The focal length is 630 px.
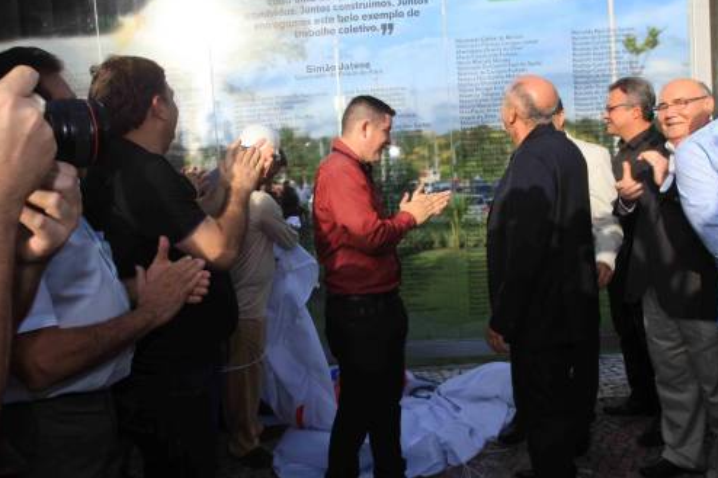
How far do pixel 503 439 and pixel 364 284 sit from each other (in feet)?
5.01

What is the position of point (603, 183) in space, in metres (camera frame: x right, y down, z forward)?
(1.48, -0.34, 3.77)

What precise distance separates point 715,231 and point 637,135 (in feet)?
5.57

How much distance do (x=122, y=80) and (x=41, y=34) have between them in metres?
2.97

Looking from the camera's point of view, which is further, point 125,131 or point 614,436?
point 614,436

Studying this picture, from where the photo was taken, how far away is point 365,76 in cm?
454

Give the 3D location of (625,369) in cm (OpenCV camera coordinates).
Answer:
(182, 89, 430)

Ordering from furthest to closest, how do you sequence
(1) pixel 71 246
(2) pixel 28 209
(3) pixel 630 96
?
(3) pixel 630 96
(1) pixel 71 246
(2) pixel 28 209

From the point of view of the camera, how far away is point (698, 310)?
9.82 ft

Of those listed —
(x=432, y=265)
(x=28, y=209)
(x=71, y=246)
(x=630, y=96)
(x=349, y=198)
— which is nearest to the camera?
(x=28, y=209)

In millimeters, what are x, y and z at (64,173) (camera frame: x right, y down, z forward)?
(-552, -124, 1183)

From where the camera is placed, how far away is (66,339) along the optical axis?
162cm

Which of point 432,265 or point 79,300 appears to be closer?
point 79,300

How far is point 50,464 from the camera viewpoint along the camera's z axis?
168 centimetres

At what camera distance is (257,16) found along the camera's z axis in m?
4.53

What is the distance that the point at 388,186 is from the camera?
4.72m

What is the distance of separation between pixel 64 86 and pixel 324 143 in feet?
8.79

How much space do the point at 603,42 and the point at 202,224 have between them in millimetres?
3324

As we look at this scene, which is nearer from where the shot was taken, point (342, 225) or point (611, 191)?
point (342, 225)

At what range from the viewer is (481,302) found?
473 centimetres

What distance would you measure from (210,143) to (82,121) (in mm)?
3637

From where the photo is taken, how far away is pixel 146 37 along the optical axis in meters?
4.63

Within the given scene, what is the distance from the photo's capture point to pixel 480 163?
4570mm
